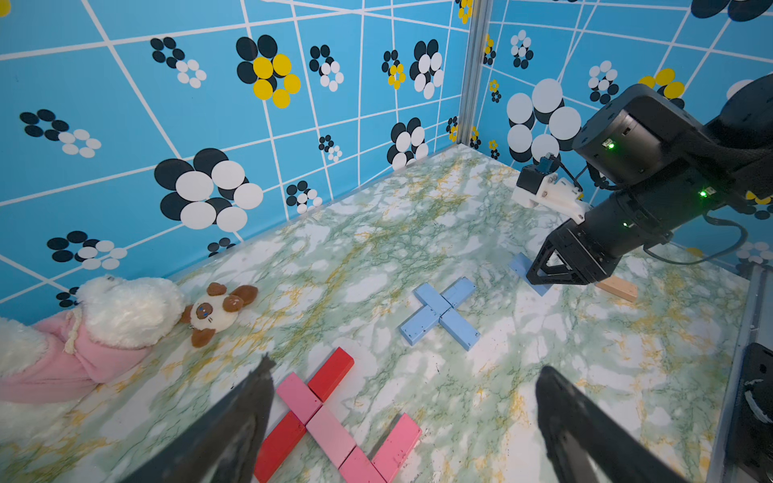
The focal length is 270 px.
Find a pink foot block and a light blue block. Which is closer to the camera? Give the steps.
Pink foot block: pixel (294, 391), depth ≈ 36.2 cm
Light blue block: pixel (455, 324), depth ≈ 42.7 cm
Compare the depths: 36.2 < 42.7
Closer to the camera: pink foot block
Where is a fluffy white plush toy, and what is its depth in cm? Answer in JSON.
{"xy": [125, 310], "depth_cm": 33.5}
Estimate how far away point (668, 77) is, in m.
0.540
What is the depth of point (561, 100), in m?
0.701
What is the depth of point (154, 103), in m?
0.412
